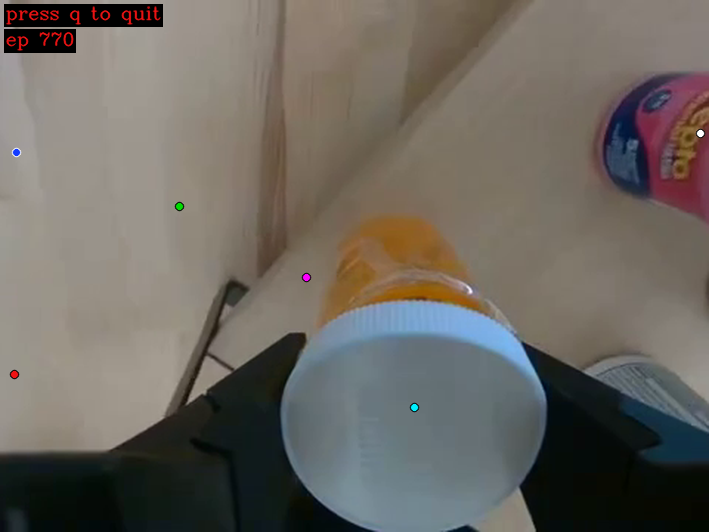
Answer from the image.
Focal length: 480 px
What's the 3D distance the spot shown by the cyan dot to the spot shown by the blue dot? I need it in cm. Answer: About 18.5 centimeters
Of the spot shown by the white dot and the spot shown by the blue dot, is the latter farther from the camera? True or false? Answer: True
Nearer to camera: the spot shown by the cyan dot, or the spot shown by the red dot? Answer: The spot shown by the cyan dot
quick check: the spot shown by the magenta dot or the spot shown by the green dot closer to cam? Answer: The spot shown by the magenta dot
